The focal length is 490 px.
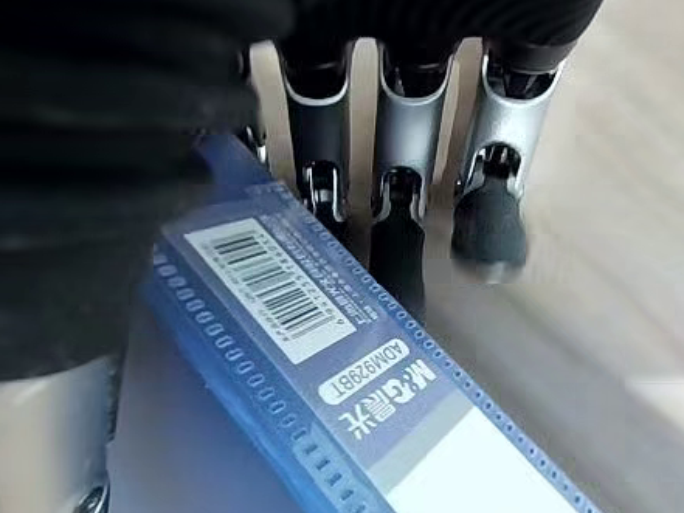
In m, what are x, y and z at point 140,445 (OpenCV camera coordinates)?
(-0.052, 0.048, 0.119)

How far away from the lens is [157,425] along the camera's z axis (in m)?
0.110

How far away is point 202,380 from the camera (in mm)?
92

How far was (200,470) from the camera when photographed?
0.337 ft

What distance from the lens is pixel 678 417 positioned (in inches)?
6.06

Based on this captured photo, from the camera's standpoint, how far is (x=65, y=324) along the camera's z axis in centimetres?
5.3

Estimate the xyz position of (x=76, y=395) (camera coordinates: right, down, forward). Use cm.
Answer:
(-3.5, 1.8, 6.0)

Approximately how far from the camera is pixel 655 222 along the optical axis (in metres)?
0.153

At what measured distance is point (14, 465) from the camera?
0.060 meters

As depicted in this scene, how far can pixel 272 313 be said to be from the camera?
0.098 meters

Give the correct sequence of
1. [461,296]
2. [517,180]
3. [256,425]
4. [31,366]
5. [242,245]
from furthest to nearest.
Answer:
[461,296] → [517,180] → [242,245] → [256,425] → [31,366]

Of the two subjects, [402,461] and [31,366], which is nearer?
[31,366]

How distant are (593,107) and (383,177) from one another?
2.62 inches

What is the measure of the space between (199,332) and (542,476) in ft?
0.270

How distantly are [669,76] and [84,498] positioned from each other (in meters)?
0.178

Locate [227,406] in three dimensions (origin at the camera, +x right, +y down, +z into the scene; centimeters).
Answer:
(-2.2, 2.8, 8.9)

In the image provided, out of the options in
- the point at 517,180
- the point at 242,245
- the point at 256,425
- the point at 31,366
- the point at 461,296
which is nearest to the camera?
the point at 31,366

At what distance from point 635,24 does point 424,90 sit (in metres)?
0.074

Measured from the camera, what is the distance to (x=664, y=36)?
5.91 inches

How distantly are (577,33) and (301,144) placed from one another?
72 millimetres

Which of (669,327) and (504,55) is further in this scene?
(669,327)

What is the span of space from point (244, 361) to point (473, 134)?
87 mm

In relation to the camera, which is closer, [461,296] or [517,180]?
[517,180]
